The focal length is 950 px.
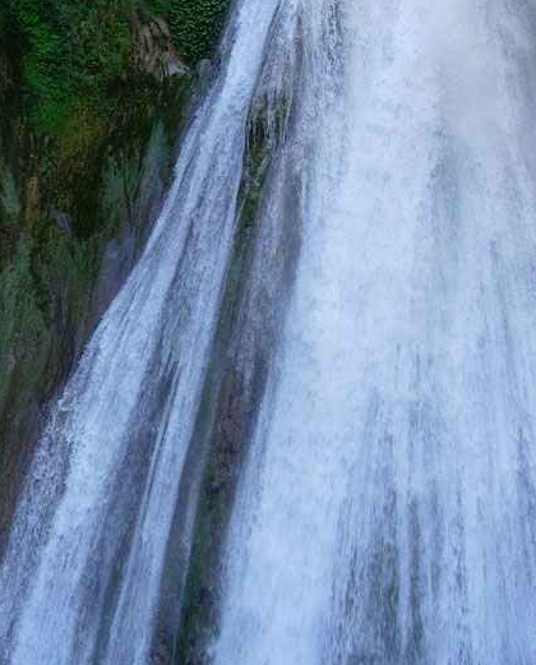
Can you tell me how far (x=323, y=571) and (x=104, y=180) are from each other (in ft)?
21.6

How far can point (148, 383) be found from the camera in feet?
38.5

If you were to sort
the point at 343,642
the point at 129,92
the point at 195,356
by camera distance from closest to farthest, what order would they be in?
the point at 343,642 < the point at 195,356 < the point at 129,92

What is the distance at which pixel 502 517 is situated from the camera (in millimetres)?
10555

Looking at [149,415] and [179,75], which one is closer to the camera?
[149,415]

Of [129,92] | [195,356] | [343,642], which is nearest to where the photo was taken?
[343,642]

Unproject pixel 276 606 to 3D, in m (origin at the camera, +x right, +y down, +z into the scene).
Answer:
(0.07, 2.84, 10.06)

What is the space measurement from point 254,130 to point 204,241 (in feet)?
5.80

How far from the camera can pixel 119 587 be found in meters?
10.5

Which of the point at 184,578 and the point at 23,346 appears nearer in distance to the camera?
the point at 184,578

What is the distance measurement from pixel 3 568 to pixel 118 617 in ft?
5.30

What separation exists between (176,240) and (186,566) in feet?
14.7

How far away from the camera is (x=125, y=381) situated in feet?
39.0

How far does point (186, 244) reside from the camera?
12683 mm

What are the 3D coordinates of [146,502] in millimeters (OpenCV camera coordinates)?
(-1402, 1941, 10922)

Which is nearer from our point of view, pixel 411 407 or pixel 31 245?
pixel 411 407

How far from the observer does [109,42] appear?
14.5 meters

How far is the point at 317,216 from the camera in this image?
12.6 meters

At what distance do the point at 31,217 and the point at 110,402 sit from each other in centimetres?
326

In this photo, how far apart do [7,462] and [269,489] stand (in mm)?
3425

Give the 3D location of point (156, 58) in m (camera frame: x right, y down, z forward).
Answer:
(-1.76, -4.34, 14.73)

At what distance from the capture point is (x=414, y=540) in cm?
1029

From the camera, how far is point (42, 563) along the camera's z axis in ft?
35.8
